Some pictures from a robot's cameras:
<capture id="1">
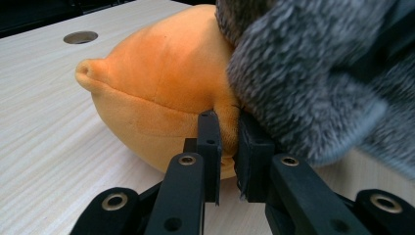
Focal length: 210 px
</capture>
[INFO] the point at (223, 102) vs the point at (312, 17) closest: the point at (312, 17)
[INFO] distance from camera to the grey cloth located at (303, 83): 8 cm
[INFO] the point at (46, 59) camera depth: 28 cm
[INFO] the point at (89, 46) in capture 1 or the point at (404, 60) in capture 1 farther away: the point at (89, 46) in capture 1
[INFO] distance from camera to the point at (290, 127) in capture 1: 9 cm
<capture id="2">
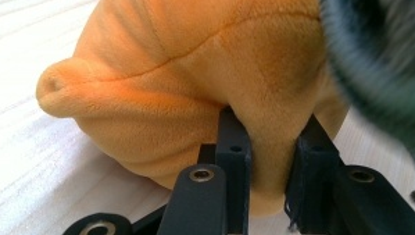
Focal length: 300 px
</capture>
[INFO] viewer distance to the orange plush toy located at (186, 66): 9 cm
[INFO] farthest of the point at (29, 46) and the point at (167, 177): the point at (29, 46)
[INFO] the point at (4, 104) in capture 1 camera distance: 21 cm
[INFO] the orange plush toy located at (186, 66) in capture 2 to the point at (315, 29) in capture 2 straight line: 4 cm
